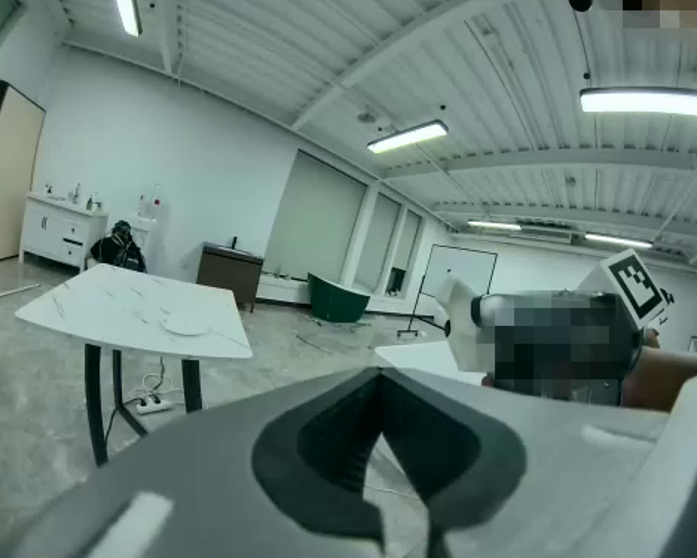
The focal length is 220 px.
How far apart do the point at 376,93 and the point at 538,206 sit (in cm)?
339.2

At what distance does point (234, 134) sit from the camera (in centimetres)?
271.5

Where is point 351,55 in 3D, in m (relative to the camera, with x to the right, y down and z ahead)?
(-0.037, -2.062, 1.513)

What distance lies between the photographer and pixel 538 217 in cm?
305.1

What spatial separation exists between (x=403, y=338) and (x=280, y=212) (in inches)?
114.79

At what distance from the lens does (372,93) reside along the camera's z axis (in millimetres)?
1976

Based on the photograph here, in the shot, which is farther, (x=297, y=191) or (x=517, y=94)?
(x=297, y=191)

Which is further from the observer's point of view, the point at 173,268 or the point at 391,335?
the point at 391,335

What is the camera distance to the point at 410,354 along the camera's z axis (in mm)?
1528

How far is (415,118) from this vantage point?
85.92 inches

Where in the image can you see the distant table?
[94,307]

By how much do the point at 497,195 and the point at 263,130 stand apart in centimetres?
410.2

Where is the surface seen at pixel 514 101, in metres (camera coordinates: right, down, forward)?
(1.476, -1.593, 1.324)

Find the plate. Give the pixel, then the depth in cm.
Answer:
(183, 325), 66.2 cm

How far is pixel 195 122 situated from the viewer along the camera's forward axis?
239.3 cm

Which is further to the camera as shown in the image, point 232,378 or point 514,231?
point 514,231

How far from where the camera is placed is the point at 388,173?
12.532 ft

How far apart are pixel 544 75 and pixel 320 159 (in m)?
3.330

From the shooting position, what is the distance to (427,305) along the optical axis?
540.2 centimetres
